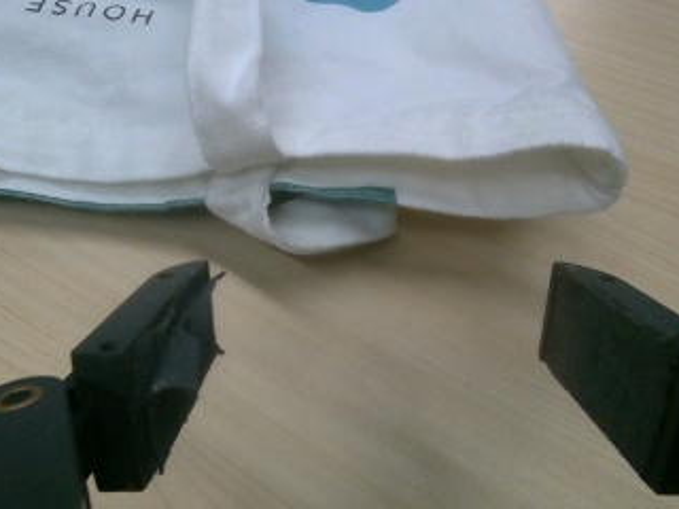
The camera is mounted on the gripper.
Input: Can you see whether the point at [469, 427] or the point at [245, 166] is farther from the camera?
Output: Of the pair the point at [469, 427] and the point at [245, 166], the one farther out is the point at [245, 166].
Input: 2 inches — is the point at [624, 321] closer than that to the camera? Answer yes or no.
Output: No
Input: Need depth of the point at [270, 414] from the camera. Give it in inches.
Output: From the viewpoint of this photo, the point at [270, 414] is 5.7 inches away.
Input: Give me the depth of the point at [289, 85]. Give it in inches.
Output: The point at [289, 85] sits 7.5 inches from the camera.
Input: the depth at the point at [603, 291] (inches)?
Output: Looking through the camera, the point at [603, 291] is about 3.3 inches away.
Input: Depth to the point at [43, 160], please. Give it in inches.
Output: From the look of it, the point at [43, 160] is 7.7 inches from the camera.
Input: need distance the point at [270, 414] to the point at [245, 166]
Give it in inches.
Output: The direct distance between the point at [270, 414] and the point at [245, 166] works out to 3.5 inches.
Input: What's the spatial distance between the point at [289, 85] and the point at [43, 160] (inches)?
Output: The distance separating the point at [289, 85] and the point at [43, 160] is roughly 4.3 inches.
